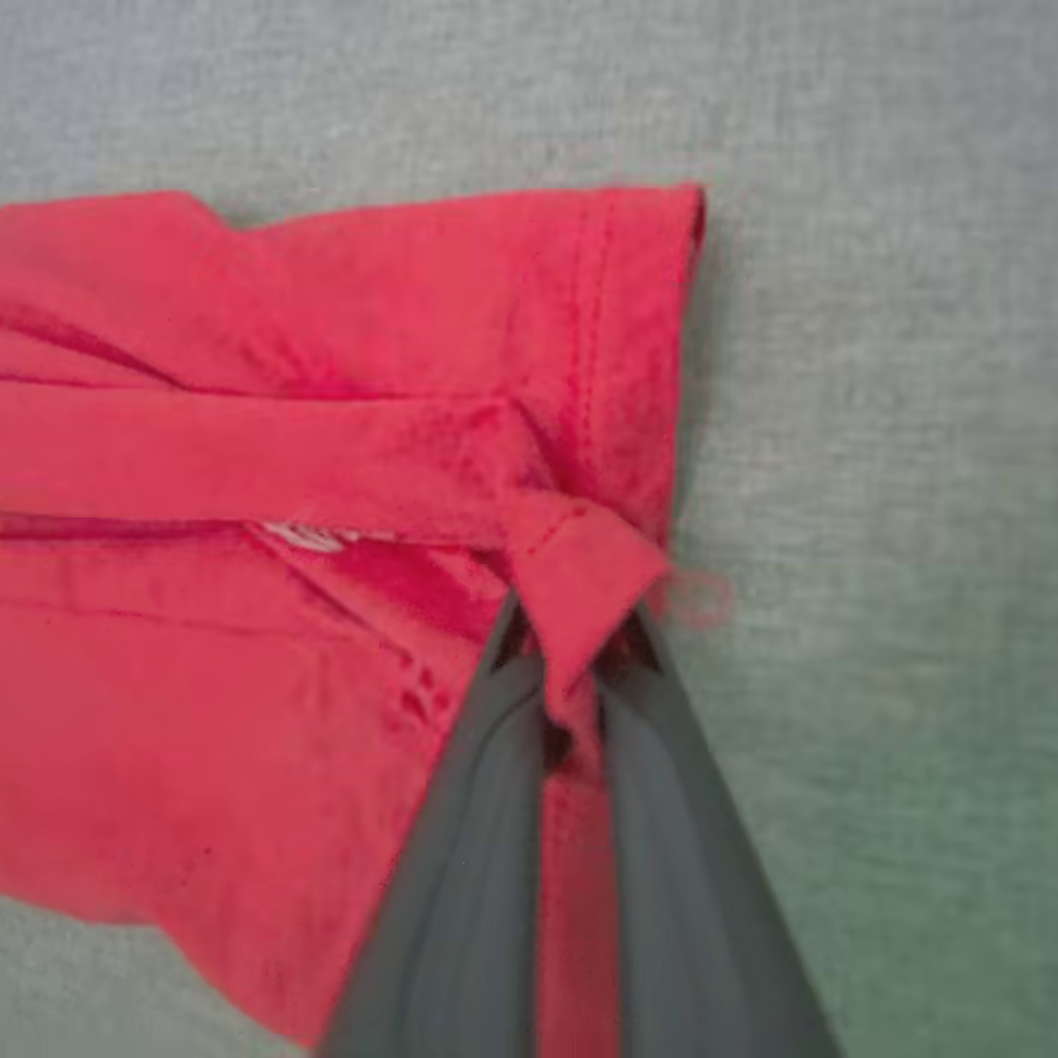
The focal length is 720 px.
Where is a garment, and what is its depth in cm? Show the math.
Position in the image: (138, 465)
Opposite edges: (164, 194), (164, 929)
Span in pixels = 929 − 194 = 735 px
True span ≈ 13.4 cm
Distance = focal length × true span ÷ span in pixels = 720 × 13.4 ÷ 735 = 13.1 cm
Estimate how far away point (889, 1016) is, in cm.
9.4
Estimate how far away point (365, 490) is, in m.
0.111
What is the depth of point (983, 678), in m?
0.094
